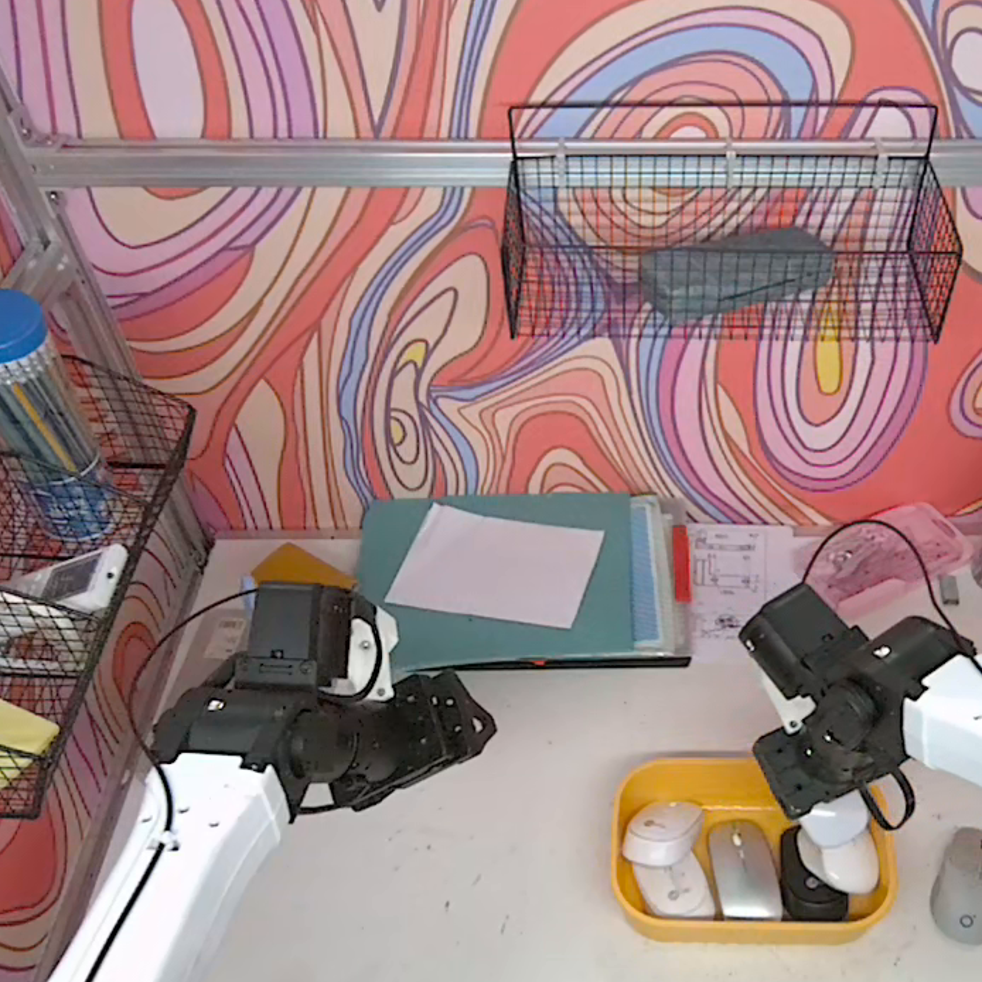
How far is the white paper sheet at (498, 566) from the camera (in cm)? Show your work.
Opposite edges: (406, 551), (591, 582)
True size ≈ 21.0 cm
Apparent size = √((591 - 406)² + (582 - 551)²) = 188 px
Focal length ≈ 1040 px
Depth = focal length × true size / apparent size = 1040 × 21.0 / 188 = 116.2 cm
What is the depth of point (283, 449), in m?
1.17
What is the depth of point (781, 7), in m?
0.85
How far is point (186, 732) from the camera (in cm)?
55.7
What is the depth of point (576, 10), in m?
0.84
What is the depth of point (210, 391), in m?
1.11
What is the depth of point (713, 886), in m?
0.92
